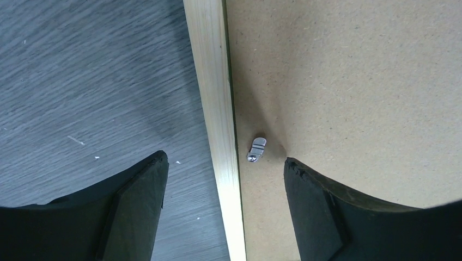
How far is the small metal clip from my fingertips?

2.3 cm.

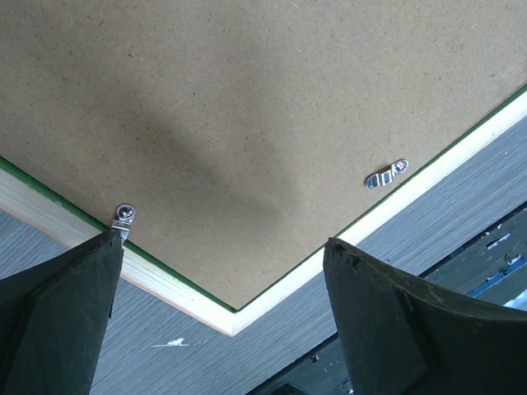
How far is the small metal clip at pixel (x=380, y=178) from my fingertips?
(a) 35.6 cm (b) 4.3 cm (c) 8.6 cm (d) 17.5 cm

c

